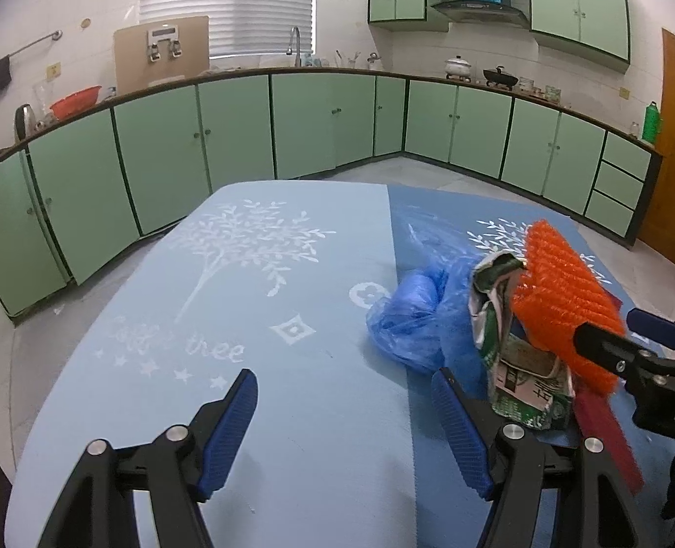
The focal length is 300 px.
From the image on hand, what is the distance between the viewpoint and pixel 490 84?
6.213 ft

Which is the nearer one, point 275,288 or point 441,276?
point 441,276

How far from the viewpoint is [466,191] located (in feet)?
6.269

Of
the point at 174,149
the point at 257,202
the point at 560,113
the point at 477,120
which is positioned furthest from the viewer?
the point at 477,120

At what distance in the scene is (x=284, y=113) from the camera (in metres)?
1.581

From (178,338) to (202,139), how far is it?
146.4cm

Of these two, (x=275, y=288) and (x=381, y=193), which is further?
(x=381, y=193)

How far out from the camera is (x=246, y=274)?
26.6cm

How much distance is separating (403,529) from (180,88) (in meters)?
1.634

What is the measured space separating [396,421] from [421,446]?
21 mm

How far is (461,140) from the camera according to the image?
210.2cm

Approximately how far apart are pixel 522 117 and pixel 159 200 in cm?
236.7

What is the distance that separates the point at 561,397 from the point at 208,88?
5.482ft

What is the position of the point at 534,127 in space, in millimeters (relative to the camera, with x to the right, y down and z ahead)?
(1383, -1071, 1607)

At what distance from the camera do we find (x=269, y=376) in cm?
18.0

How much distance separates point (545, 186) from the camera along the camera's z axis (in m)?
1.755

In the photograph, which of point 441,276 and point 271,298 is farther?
point 271,298

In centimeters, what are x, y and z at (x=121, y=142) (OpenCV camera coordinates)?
(-99.2, -62.2, 101.5)

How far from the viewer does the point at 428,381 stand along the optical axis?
0.573 feet

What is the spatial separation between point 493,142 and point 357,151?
1.056 m

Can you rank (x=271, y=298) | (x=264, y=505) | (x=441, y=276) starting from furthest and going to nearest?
1. (x=271, y=298)
2. (x=441, y=276)
3. (x=264, y=505)

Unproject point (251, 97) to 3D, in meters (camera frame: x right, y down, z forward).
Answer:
(-0.473, -0.970, 1.390)

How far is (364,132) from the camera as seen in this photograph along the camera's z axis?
211.1cm
